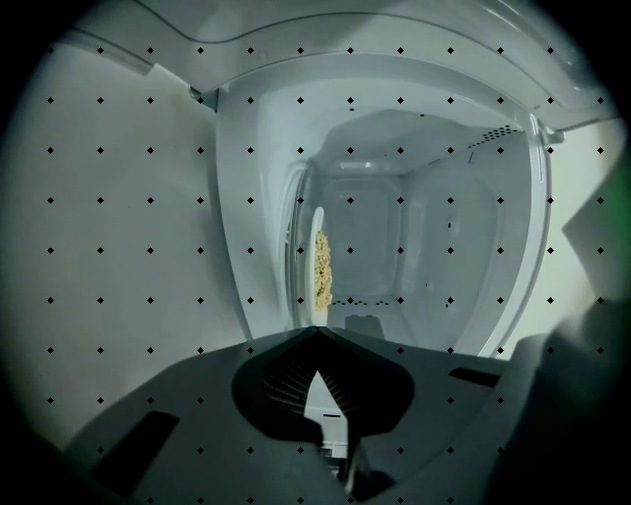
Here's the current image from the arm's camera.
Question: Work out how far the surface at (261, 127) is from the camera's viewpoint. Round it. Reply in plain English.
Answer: The surface at (261, 127) sits about 6 cm away.

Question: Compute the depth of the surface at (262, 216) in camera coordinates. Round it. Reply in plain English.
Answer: 8 cm, roughly.

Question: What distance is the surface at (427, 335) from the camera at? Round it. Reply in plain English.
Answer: It's 20 cm away.

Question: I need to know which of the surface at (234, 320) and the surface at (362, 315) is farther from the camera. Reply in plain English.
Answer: The more distant is the surface at (362, 315).

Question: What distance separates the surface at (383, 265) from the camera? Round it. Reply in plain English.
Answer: Its depth is about 32 cm.

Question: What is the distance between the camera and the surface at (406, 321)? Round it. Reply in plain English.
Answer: Roughly 27 cm from the viewpoint.

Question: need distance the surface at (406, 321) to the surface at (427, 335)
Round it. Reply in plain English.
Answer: Around 7 cm, point to point.

